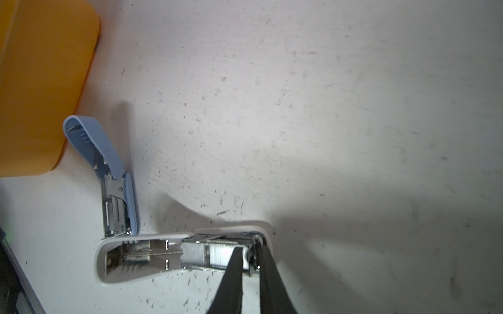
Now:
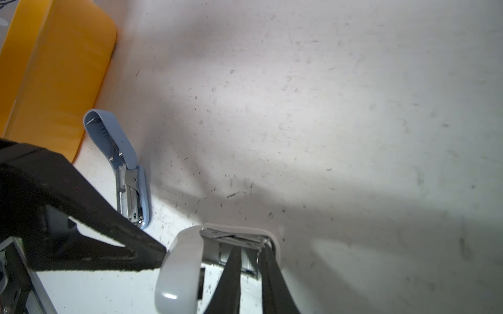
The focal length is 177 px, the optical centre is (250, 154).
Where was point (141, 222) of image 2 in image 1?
[129, 233]
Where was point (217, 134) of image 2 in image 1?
[207, 147]
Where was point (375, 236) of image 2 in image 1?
[366, 267]
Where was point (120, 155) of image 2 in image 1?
[105, 163]
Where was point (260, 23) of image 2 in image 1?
[254, 27]
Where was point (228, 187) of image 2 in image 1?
[218, 204]
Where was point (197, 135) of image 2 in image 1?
[186, 146]
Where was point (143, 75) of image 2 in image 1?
[129, 74]
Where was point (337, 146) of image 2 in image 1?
[331, 170]
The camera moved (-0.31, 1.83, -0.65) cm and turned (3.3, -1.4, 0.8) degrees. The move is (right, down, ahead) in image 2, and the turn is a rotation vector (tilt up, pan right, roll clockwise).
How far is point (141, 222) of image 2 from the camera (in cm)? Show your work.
Match in image 1: (129, 233)
Lens distortion: small
With the camera's turn undone = (129, 233) rotated by (-3.3, 1.4, -0.8) degrees = (133, 246)
Parallax in y = 246 - 222 = 24 px
Pixels from centre = 246 - 154 = 92 px
Depth = (focal length * move down - pixels from centre * move ahead) / parallax = (177 * 1.83 - 92 * (-0.65)) / 24 = (323.91 - (-59.8)) / 24 = 383.71 / 24 = 16.0 cm
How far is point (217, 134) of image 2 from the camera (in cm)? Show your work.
Match in image 1: (207, 147)
Lens distortion: small
With the camera's turn undone = (207, 147) rotated by (-3.3, 1.4, -0.8) degrees = (212, 158)
Parallax in y = 158 - 134 = 24 px
Pixels from centre = 158 - 154 = 4 px
Depth = (focal length * move down - pixels from centre * move ahead) / parallax = (177 * 1.83 - 4 * (-0.65)) / 24 = (323.91 - (-2.6)) / 24 = 326.51 / 24 = 13.6 cm
